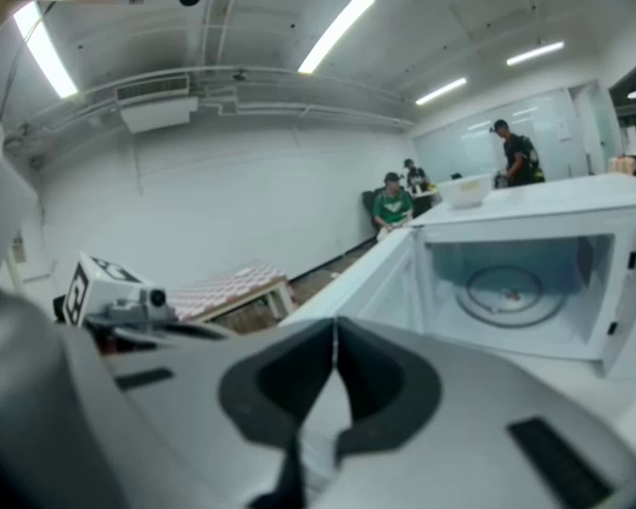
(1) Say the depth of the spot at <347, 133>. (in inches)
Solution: I'd estimate 138.5 inches.
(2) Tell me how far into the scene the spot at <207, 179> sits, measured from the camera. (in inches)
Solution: Looks like 92.5 inches.
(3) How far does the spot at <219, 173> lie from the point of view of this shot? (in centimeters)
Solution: Looks like 242.1 centimeters.
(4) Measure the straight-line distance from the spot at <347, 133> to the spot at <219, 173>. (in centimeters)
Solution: They're about 285.3 centimeters apart.
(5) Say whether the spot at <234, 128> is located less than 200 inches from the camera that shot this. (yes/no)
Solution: Yes
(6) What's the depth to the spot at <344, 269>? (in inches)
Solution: That's 115.2 inches.
